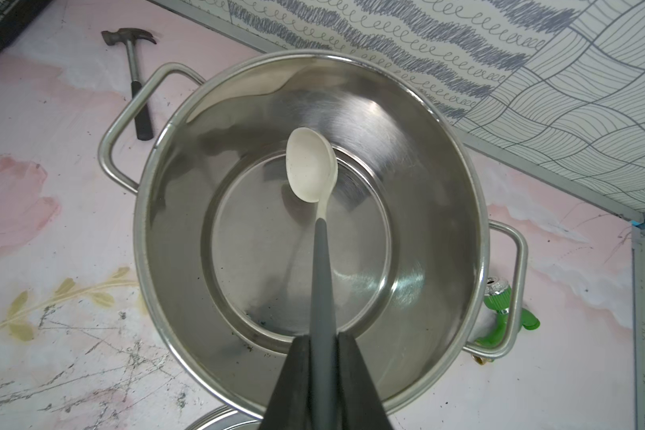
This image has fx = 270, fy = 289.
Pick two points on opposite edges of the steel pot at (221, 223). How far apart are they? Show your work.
Actual span ≈ 26.1 cm
Opposite edges: (147, 305), (461, 145)
Span in the image = sqrt((461 - 147)^2 + (305 - 145)^2) = 352 px
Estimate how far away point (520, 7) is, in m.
0.286
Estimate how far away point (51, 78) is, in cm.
36.2
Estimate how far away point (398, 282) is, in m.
0.347
